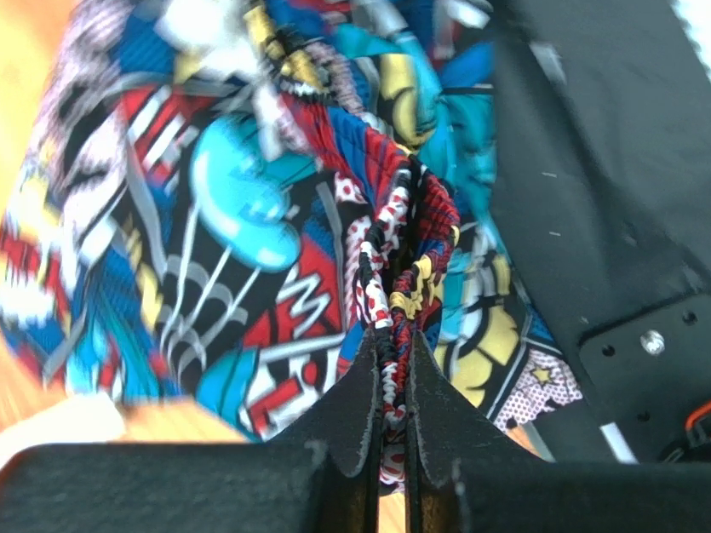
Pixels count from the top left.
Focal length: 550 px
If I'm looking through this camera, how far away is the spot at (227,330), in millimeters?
293 mm.
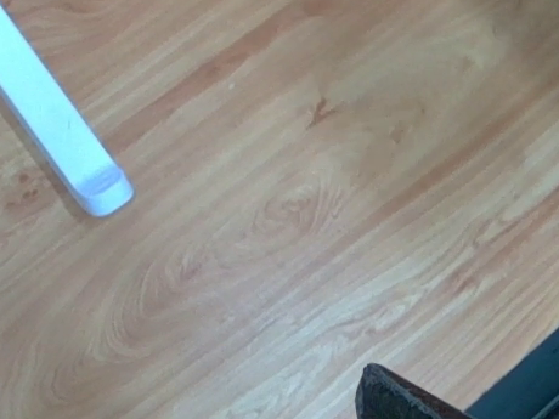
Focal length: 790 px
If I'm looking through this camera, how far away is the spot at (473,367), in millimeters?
519 mm.
